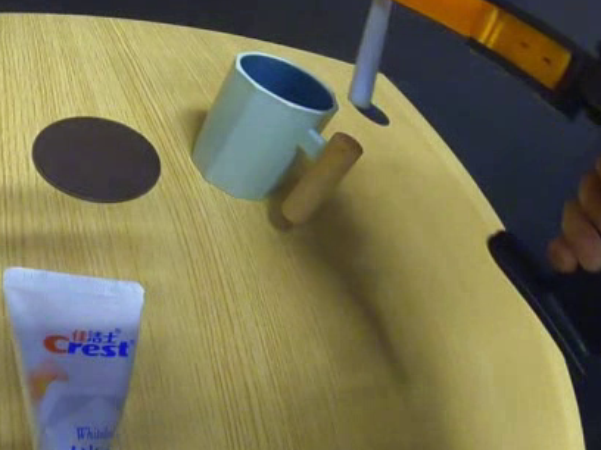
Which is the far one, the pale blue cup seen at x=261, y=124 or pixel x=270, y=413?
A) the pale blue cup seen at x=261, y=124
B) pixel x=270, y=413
A) the pale blue cup seen at x=261, y=124

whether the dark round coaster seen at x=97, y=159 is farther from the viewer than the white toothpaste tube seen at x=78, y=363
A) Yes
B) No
A) Yes

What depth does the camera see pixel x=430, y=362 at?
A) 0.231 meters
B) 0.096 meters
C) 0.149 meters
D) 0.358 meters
D) 0.358 meters

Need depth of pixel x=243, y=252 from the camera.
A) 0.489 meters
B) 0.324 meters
B) 0.324 meters

